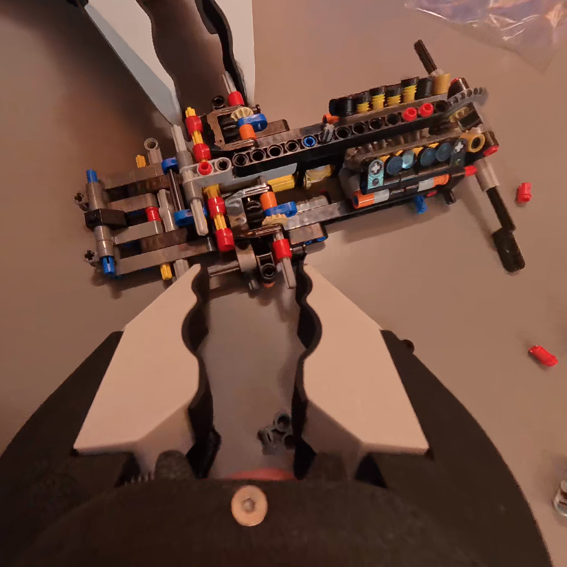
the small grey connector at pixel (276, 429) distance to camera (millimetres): 131
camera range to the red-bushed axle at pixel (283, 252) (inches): 5
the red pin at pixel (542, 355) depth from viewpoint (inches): 6
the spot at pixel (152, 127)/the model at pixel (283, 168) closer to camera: model at pixel (283, 168)
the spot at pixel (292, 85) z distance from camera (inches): 8
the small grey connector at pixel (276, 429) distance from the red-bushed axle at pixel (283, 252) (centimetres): 8
